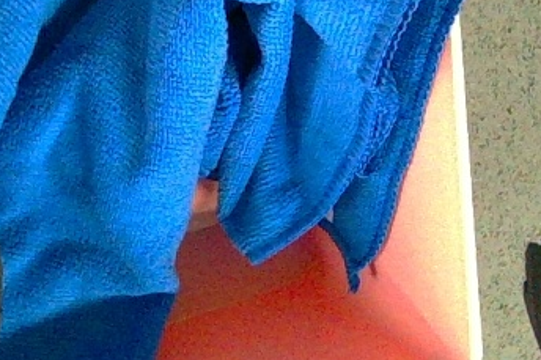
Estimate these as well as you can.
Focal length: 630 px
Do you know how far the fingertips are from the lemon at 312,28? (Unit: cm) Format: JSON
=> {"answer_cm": null}
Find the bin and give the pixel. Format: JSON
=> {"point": [327, 359]}
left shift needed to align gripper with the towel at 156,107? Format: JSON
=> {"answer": true}
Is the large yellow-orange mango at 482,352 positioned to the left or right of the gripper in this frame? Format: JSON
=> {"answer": null}
